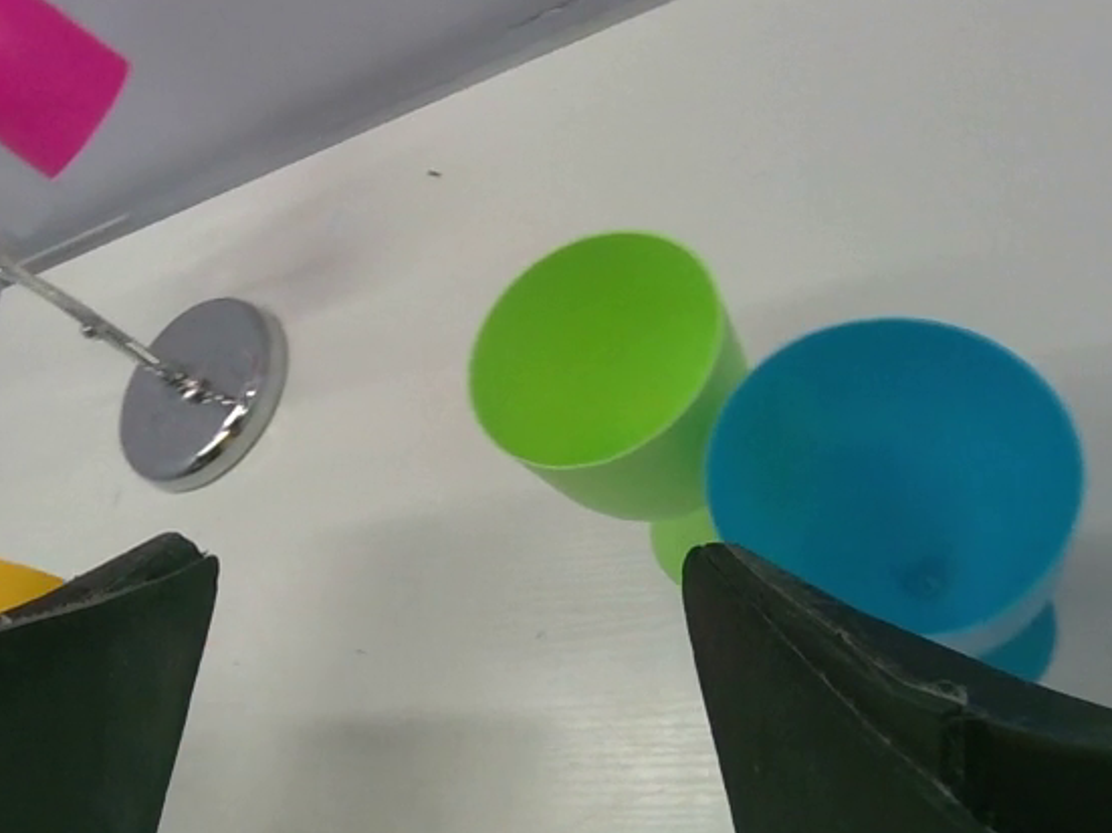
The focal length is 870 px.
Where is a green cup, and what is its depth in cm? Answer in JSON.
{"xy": [606, 353], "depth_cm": 30.7}
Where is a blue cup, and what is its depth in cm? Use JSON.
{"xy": [897, 454], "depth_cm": 26.5}
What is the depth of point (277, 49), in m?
0.649
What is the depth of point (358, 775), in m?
0.441
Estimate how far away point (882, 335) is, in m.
0.224
